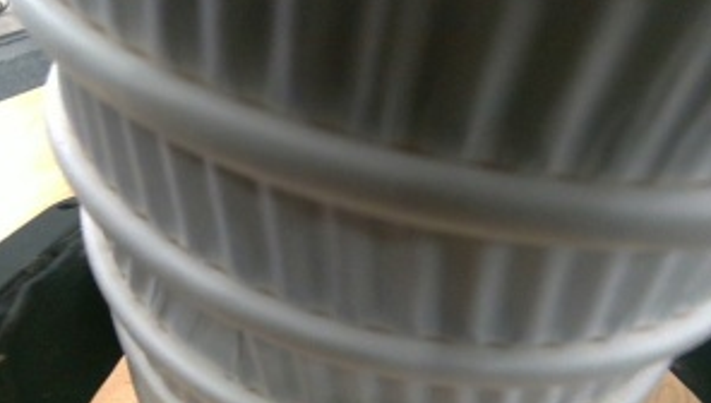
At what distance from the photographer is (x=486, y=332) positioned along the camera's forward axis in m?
0.045

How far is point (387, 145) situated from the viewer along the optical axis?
3.7 cm

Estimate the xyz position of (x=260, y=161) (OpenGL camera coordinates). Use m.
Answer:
(-0.007, 0.003, -0.037)

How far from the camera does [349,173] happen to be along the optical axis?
0.037m

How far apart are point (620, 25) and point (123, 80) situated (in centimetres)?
3.3

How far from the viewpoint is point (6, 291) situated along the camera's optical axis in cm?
6.4

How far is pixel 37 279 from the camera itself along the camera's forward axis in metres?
0.067

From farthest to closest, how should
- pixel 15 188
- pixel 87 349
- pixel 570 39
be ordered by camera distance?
pixel 15 188
pixel 87 349
pixel 570 39

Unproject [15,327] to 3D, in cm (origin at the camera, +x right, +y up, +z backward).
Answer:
(-4.2, -1.6, -6.3)

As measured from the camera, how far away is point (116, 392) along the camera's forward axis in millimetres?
250

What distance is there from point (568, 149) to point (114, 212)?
3.9cm

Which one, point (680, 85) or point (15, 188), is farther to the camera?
point (15, 188)

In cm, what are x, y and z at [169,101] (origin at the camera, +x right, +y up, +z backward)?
(-1.3, 0.7, -3.7)

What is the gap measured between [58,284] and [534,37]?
67mm

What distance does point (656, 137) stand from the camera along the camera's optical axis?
0.036 m

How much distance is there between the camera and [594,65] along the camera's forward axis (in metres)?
0.033

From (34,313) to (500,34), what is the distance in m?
0.065

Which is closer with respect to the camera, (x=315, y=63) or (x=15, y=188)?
(x=315, y=63)

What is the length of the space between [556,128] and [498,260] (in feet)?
0.036

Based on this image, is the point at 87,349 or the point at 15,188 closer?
the point at 87,349

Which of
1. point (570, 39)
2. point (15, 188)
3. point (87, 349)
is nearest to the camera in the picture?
point (570, 39)

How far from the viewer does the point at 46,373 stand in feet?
0.224
